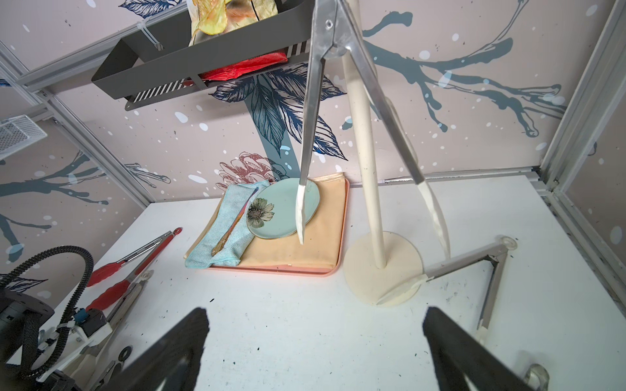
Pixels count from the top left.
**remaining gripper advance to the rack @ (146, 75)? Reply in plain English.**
The forward distance from the fingertips along the tool axis to the rack @ (146, 75) is 31.8 centimeters.

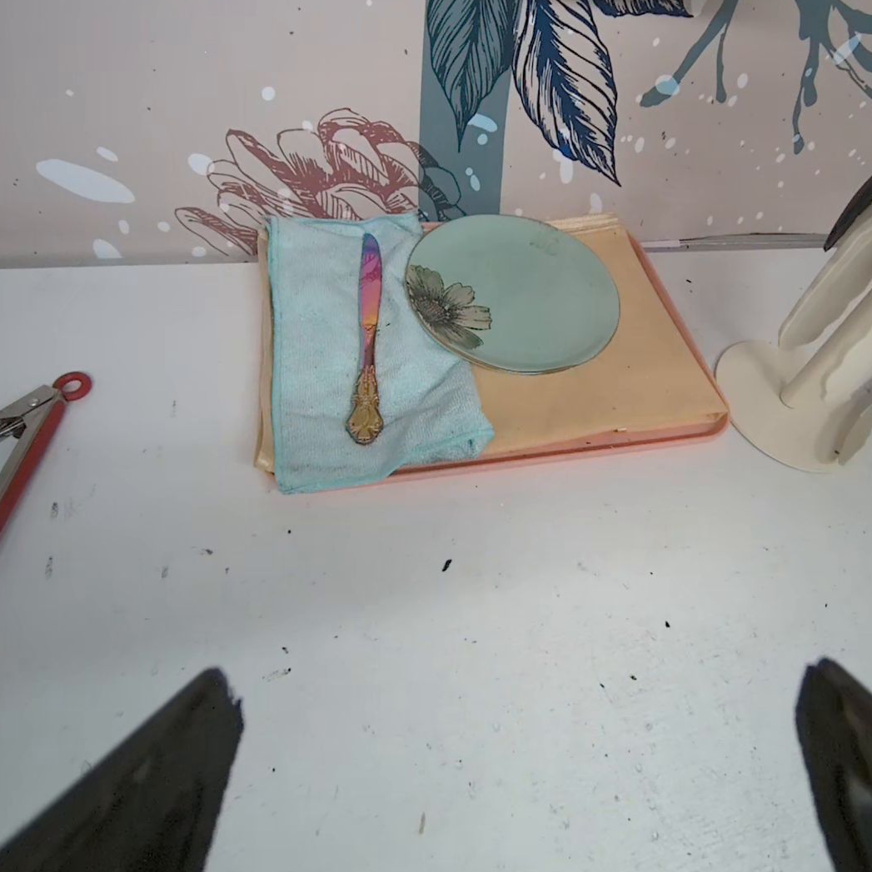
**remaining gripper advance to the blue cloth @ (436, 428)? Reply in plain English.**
The forward distance from the fingertips along the tool axis to the blue cloth @ (436, 428) is 26.9 centimeters.

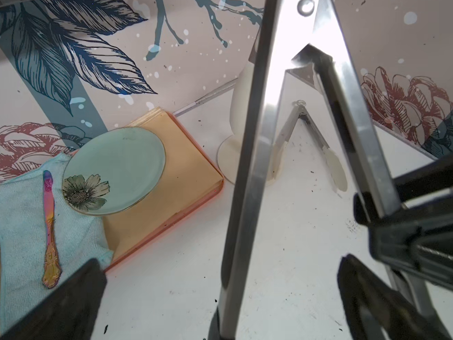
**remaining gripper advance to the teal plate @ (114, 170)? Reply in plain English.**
The forward distance from the fingertips along the tool axis to the teal plate @ (114, 170) is 32.8 centimeters.

